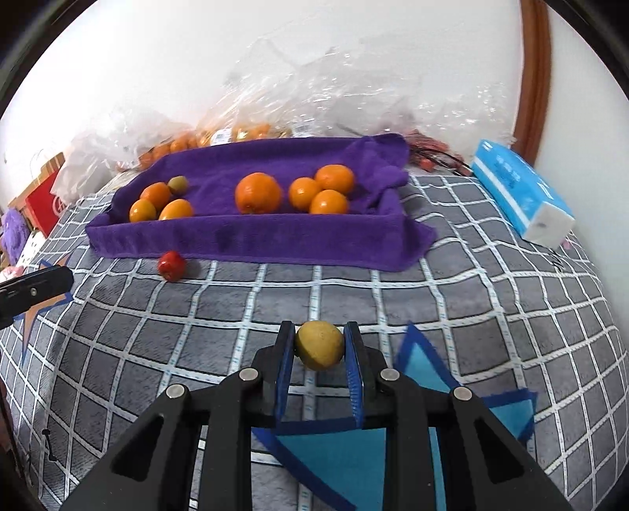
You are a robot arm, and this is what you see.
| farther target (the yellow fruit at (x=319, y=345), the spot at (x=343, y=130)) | the spot at (x=343, y=130) |
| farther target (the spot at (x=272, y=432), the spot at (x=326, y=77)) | the spot at (x=326, y=77) |
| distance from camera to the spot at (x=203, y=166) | 31.5 centimeters |
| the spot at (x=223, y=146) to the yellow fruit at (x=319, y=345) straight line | 33.4 centimeters |
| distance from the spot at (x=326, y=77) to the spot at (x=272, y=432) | 43.7 centimeters |
